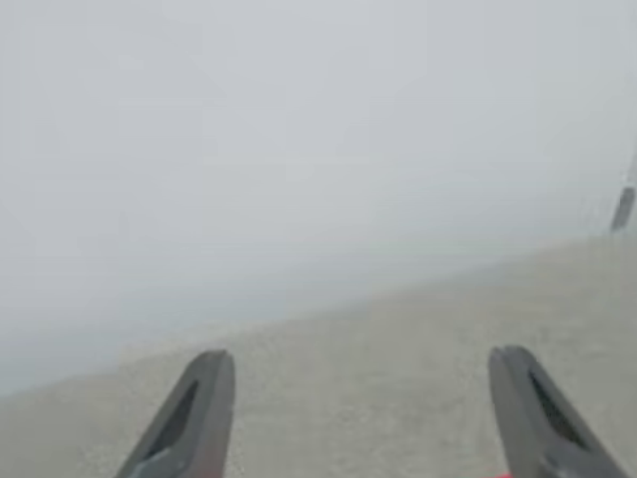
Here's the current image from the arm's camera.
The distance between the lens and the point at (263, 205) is 0.57 metres.
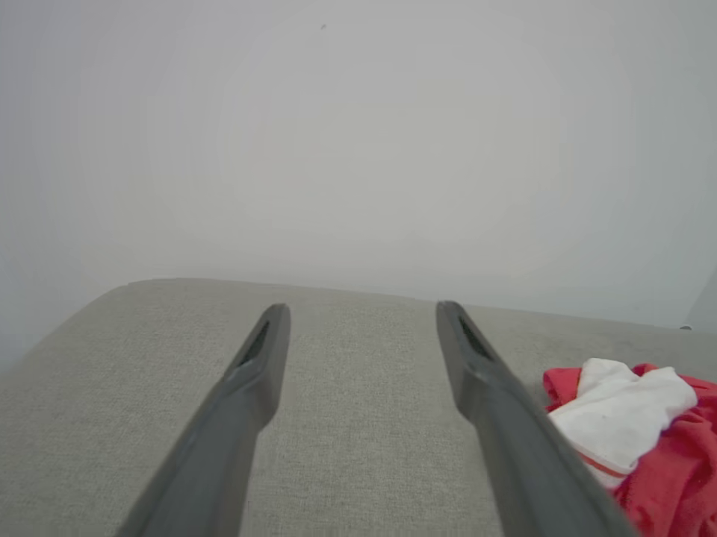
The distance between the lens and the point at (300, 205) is 0.62 metres.
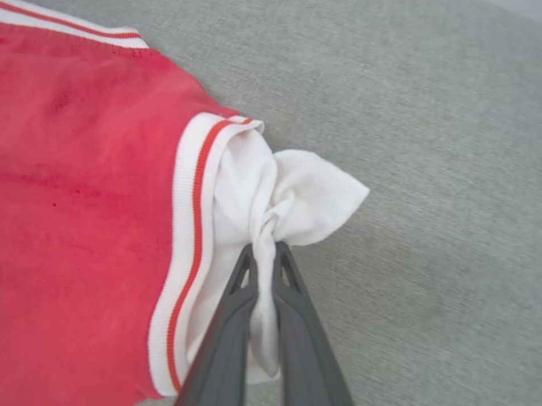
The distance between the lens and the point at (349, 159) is 0.17 metres.
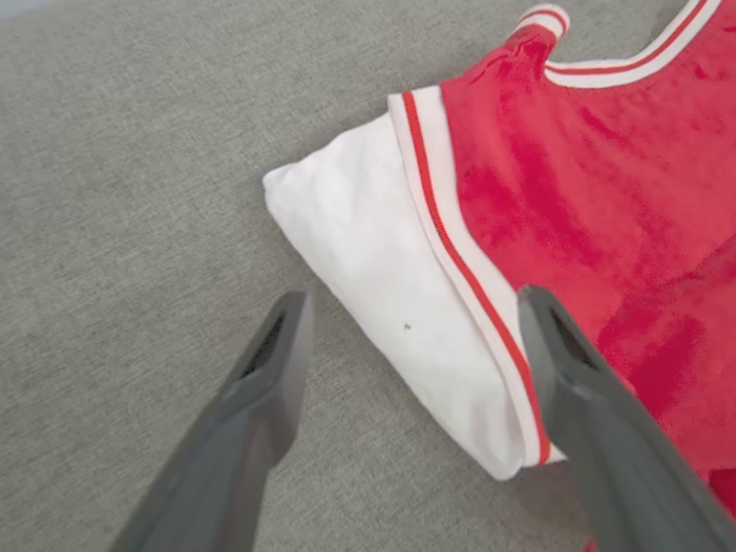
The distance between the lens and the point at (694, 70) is 0.24 metres.
